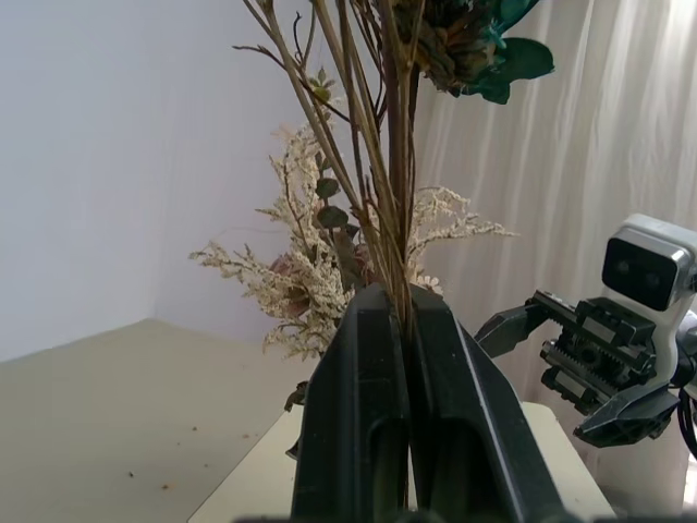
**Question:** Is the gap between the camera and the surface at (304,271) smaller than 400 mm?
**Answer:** yes

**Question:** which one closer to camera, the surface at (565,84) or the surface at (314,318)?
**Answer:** surface at (314,318)

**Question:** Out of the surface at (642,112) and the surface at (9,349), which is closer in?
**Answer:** surface at (9,349)

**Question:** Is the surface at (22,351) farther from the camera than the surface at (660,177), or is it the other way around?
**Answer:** surface at (660,177)

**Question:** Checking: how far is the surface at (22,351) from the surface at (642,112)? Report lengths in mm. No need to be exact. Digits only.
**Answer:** 1494

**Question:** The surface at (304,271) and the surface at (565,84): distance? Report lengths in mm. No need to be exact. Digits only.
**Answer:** 1353

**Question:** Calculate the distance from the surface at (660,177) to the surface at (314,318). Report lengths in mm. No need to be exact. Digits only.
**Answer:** 1284

